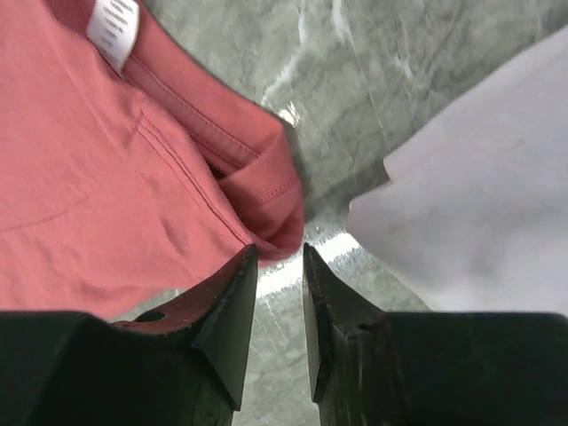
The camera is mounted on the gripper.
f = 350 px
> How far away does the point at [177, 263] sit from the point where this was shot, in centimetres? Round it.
It's 18 centimetres away.
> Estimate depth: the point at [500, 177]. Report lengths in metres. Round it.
The depth is 0.11 metres.
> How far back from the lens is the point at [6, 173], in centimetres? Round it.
It's roughly 21 centimetres from the lens.
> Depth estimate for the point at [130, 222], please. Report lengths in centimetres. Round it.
That's 19 centimetres.
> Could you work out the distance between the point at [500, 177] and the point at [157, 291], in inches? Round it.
approx 7 inches
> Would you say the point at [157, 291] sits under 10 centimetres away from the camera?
No.
